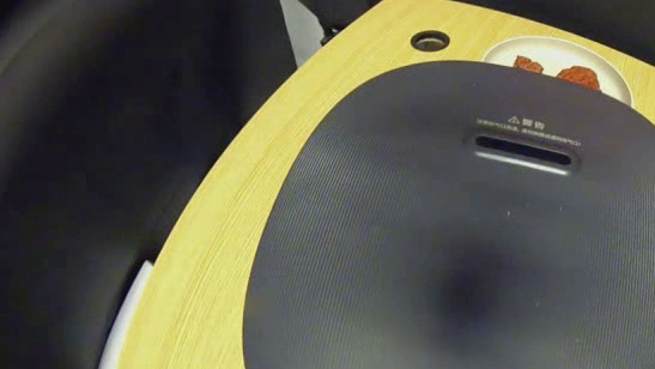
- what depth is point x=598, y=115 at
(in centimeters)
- 15.7 cm
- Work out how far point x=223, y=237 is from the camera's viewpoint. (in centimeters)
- 46.1 cm
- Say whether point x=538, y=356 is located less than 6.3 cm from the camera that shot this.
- No
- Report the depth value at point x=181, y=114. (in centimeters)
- 90.1 cm
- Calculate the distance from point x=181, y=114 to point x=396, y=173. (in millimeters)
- 861 mm
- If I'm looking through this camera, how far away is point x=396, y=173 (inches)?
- 6.7 in
